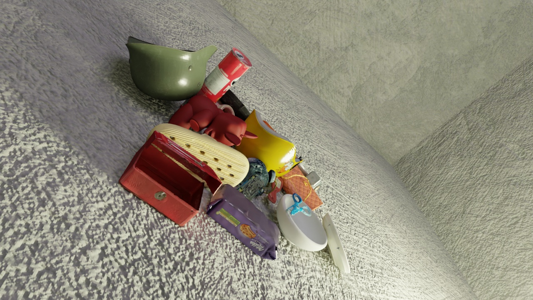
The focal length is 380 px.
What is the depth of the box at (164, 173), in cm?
75.7
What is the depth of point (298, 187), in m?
1.22
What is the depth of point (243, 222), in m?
0.85
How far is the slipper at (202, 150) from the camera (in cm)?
88.8
